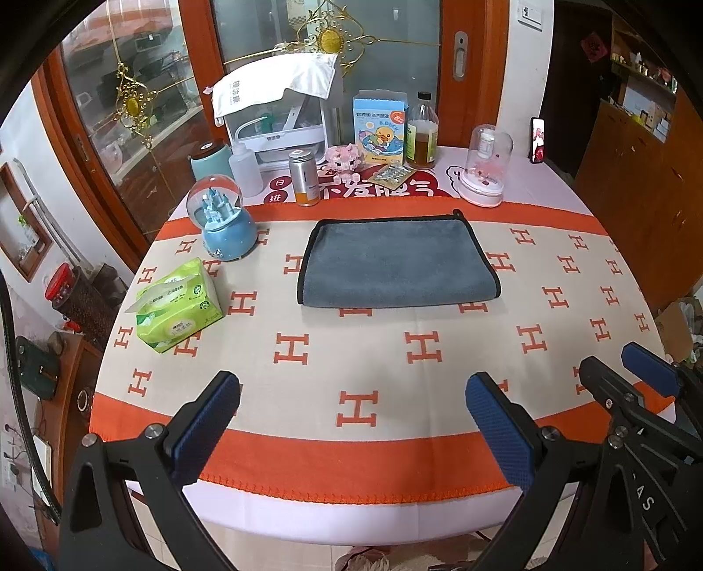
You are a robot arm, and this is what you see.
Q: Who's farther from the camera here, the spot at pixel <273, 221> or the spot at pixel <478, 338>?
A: The spot at pixel <273, 221>.
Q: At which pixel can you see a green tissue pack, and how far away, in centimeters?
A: <179, 304>, 33.0 cm
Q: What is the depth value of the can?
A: 47.9 cm.
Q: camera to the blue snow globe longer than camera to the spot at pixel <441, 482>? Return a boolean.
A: True
